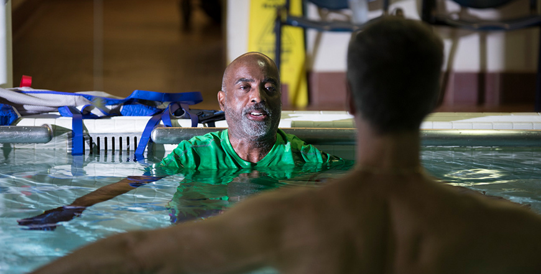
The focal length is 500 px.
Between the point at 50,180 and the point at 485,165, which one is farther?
the point at 485,165

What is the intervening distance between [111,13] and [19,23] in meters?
3.76

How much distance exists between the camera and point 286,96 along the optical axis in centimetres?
548

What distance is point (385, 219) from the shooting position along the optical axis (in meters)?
0.69

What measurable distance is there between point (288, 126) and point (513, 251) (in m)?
2.47

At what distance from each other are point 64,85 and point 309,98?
12.0ft

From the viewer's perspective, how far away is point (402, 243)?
2.23 ft

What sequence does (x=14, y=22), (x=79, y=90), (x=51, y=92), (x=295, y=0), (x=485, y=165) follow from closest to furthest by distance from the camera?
1. (x=485, y=165)
2. (x=51, y=92)
3. (x=295, y=0)
4. (x=79, y=90)
5. (x=14, y=22)

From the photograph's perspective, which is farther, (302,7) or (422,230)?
(302,7)

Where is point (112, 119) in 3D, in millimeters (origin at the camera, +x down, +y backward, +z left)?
(-109, -3047, 974)

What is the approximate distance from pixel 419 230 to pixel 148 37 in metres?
11.0

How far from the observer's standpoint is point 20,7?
8.76 metres

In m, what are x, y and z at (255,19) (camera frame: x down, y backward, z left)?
(-1.27, -5.36, 0.16)

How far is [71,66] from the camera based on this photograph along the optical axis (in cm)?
838

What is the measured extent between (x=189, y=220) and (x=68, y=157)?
1.51 meters

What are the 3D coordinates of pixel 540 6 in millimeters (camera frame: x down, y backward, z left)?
(-1529, -5812, -3164)

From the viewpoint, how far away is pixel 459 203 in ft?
2.31

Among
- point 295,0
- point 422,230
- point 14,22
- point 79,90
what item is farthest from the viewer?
point 14,22

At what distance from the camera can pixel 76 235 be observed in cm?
141

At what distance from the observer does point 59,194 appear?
1.92m

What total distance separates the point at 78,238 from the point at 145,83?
6445 millimetres

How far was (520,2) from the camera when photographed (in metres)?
5.64
